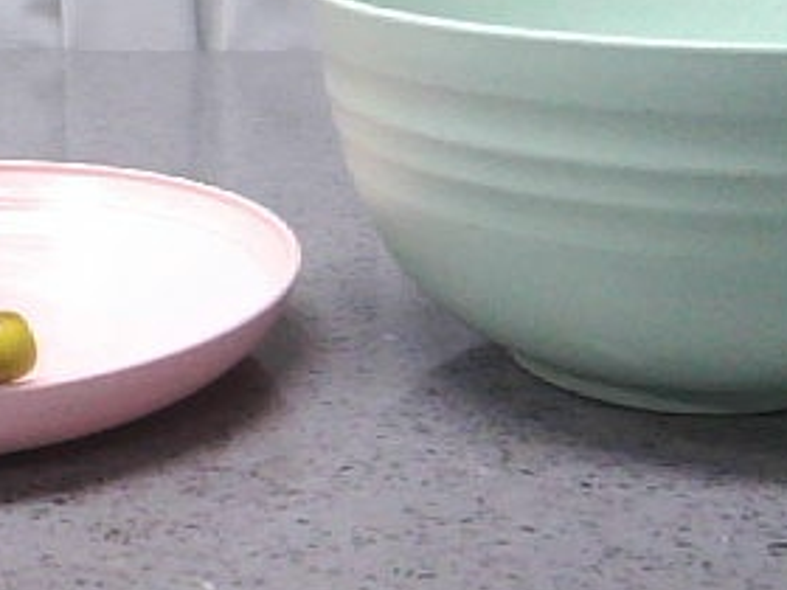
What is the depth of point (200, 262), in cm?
42.3
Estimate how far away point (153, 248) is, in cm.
43.8
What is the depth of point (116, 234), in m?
0.45
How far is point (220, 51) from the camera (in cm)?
84.9
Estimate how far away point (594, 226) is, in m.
0.28
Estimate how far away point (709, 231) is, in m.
0.27
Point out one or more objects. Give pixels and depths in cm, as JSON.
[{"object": "green ribbed bowl", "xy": [659, 178], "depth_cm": 27.0}, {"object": "pink plate", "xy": [139, 279], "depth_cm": 42.9}]
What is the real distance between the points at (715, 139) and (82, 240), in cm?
23.4
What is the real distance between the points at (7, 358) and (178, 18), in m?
0.60
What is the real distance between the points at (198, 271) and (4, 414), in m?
0.15
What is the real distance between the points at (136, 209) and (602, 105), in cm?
20.7
